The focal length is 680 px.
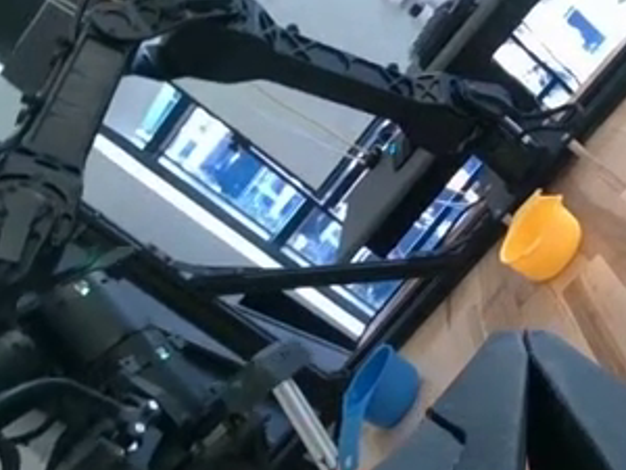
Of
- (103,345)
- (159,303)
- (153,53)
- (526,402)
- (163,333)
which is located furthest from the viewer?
(159,303)

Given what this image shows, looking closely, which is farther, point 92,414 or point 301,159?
point 301,159

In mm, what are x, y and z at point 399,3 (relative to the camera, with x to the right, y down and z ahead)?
(387, -1023, 3003)

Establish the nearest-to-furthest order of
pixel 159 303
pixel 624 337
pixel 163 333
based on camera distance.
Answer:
pixel 624 337 → pixel 163 333 → pixel 159 303

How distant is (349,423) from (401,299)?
0.190 meters

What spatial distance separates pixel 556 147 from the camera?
2.276 ft

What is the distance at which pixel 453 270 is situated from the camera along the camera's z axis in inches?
30.50

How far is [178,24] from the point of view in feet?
1.910

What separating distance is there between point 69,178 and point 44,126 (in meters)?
0.042

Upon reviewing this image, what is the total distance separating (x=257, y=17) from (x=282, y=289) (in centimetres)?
31.8

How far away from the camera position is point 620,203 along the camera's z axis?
531 millimetres

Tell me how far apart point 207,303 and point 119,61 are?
1.167 ft

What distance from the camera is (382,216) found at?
113.9 cm

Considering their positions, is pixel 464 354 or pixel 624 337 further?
pixel 464 354

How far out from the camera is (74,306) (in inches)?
17.47

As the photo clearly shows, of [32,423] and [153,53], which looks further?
[153,53]

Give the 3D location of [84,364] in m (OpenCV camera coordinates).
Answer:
(-0.129, 0.076, 0.435)

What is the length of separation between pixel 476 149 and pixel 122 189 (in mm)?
2969

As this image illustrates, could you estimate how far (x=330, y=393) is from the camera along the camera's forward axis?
840 millimetres

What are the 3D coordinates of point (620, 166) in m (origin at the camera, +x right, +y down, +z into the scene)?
(0.277, -0.063, 0.577)

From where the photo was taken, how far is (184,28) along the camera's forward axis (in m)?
0.594

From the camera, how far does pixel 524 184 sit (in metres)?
0.719

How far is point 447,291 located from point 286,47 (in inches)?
12.83
